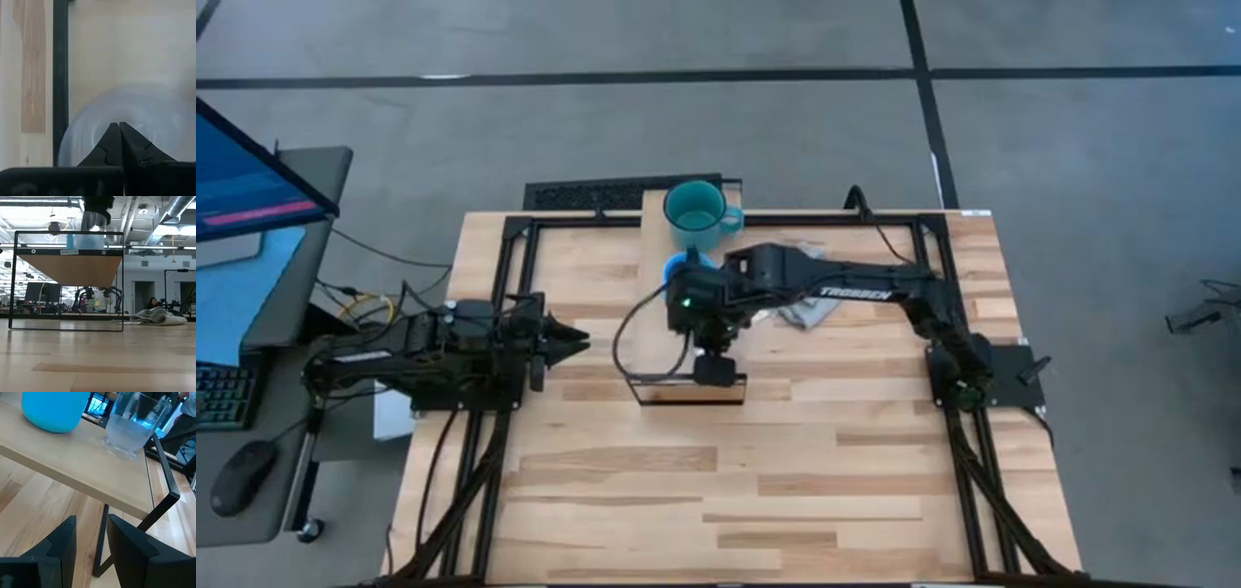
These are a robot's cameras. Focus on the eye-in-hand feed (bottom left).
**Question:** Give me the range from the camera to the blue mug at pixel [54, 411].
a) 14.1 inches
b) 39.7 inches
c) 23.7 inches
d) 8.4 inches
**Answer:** d) 8.4 inches

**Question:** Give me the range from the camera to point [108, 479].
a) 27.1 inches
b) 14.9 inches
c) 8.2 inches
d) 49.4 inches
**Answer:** c) 8.2 inches

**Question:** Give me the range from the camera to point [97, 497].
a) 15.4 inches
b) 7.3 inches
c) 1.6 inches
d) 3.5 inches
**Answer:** b) 7.3 inches

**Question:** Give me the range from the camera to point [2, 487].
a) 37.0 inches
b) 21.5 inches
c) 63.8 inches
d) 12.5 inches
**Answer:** d) 12.5 inches

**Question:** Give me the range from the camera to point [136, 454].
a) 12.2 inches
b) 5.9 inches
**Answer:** a) 12.2 inches

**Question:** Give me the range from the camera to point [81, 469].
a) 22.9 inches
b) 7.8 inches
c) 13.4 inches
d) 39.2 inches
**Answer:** b) 7.8 inches

